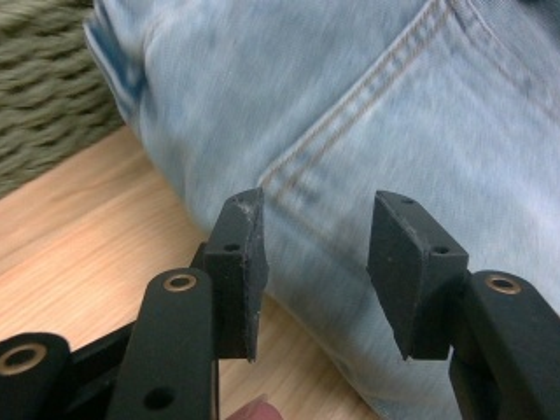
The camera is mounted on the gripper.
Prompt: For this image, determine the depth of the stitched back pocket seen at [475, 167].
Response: About 12.7 centimetres from the camera.

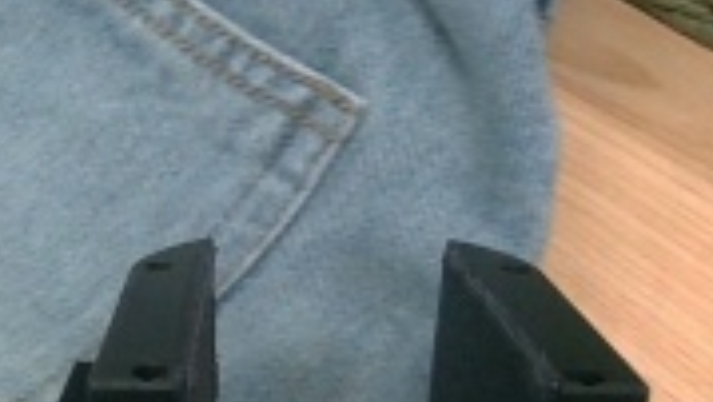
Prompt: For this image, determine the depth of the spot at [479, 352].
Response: About 8.8 centimetres from the camera.

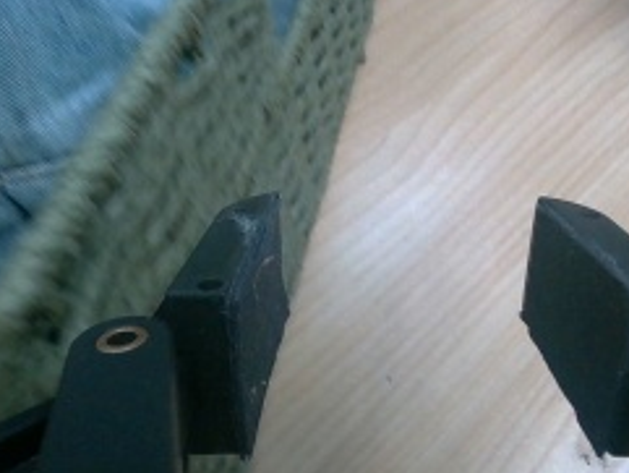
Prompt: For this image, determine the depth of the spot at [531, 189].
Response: About 22.1 centimetres from the camera.

